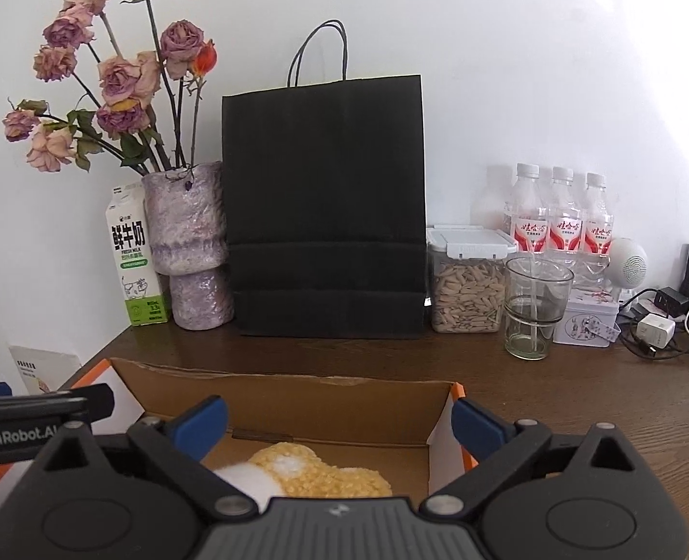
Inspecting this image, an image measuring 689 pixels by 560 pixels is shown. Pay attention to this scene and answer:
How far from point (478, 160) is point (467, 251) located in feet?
0.550

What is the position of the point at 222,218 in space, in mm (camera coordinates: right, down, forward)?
(-171, -89, 482)

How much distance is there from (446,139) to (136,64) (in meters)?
0.419

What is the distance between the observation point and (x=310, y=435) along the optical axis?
0.949 feet

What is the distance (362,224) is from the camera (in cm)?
42.5

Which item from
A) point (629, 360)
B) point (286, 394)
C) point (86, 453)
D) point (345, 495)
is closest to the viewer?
point (86, 453)

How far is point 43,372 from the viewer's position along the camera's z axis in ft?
2.565

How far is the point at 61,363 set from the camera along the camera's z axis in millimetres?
751

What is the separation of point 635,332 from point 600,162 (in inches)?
10.61

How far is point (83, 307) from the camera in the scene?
2.195 feet

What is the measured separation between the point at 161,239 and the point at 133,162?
12.2 cm

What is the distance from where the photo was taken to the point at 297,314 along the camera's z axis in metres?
0.472

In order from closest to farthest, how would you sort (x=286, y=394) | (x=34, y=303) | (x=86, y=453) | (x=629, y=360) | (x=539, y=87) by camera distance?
1. (x=86, y=453)
2. (x=286, y=394)
3. (x=629, y=360)
4. (x=539, y=87)
5. (x=34, y=303)

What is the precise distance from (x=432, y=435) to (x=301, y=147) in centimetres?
34.6

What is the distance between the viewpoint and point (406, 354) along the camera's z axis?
428 millimetres

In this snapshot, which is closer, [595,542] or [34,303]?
[595,542]

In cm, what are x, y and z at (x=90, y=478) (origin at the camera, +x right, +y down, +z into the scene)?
(-5.0, 3.8, 4.9)

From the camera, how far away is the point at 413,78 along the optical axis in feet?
1.153

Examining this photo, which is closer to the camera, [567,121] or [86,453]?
[86,453]

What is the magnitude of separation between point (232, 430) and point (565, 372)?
0.374m

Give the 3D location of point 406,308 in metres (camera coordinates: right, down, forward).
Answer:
(0.078, 0.035, 0.447)

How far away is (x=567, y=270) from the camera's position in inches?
15.41

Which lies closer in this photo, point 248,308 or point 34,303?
point 248,308
